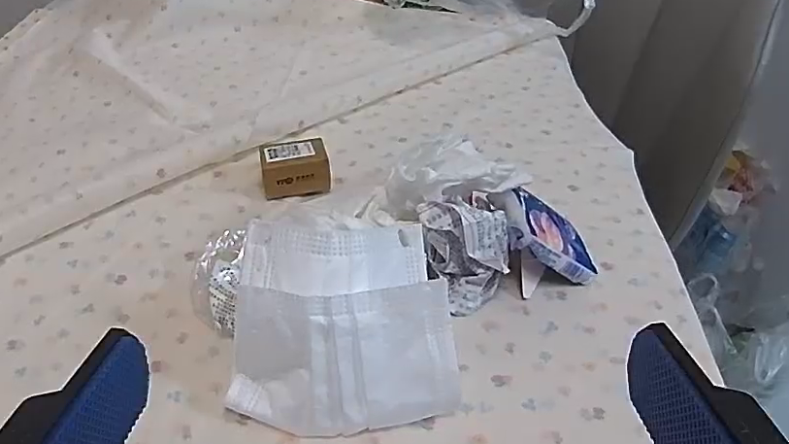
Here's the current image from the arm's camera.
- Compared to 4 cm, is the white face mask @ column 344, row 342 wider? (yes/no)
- Yes
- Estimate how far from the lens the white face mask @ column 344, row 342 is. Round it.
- 26 cm
